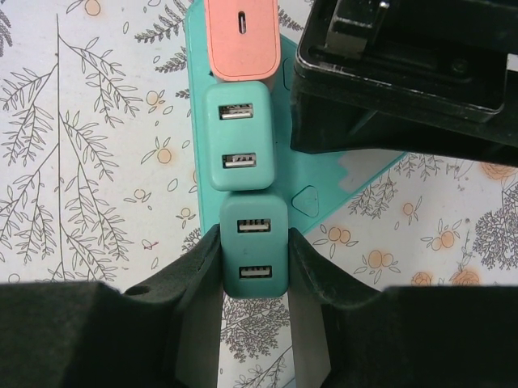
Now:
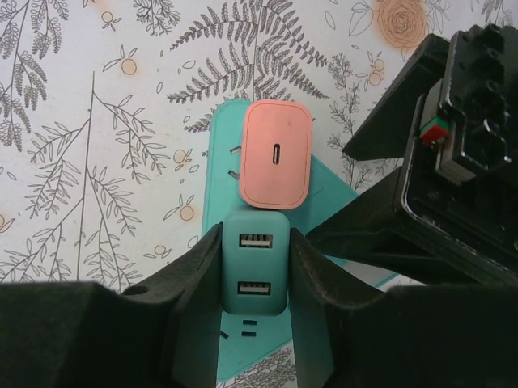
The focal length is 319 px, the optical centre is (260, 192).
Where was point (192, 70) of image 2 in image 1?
[158, 8]
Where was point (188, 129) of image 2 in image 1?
[159, 70]
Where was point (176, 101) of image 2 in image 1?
[145, 41]
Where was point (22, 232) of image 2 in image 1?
[2, 179]
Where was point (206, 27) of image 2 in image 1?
out of view
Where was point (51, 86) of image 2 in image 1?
[15, 31]
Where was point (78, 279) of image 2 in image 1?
[60, 225]
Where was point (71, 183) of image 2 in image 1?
[45, 129]
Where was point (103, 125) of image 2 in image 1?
[71, 69]
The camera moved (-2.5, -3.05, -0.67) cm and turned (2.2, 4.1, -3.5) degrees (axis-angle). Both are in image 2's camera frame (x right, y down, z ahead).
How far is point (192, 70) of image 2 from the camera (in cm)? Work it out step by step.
Match in image 1: (158, 8)
Lens distortion: small
Corrected for the turn = (158, 8) rotated by (-2.2, -4.1, 3.5) degrees = (146, 13)
Shift in y = 13 - 70 = -57 px
Pixels from centre = 13 - 192 = -179 px
Depth = (focal length * move down - pixels from centre * move ahead) / shift = (319 * (-3.05) - (-179) * (-0.67)) / (-57) = (-972.95 - 119.93) / (-57) = -1092.88 / (-57) = 19.2 cm
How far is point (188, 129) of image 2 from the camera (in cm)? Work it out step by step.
Match in image 1: (159, 70)
Lens distortion: small
Corrected for the turn = (159, 70) rotated by (-2.2, -4.1, 3.5) degrees = (142, 74)
Shift in y = 74 - 129 = -55 px
Pixels from centre = 74 - 192 = -118 px
Depth = (focal length * move down - pixels from centre * move ahead) / shift = (319 * (-3.05) - (-118) * (-0.67)) / (-55) = (-972.95 - 79.06) / (-55) = -1052.01 / (-55) = 19.1 cm
